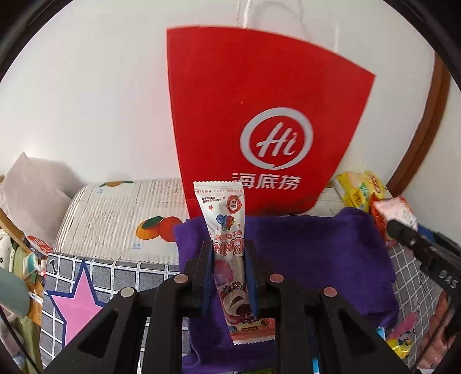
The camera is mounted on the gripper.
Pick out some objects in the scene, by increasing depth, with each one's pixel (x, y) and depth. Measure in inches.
red and white snack packet: [222, 204], 4.7 in
red paper bag: [277, 115], 6.3 in
purple cloth: [345, 252], 10.2 in
white cardboard box: [130, 221], 11.1 in
yellow snack bag: [355, 190], 12.3 in

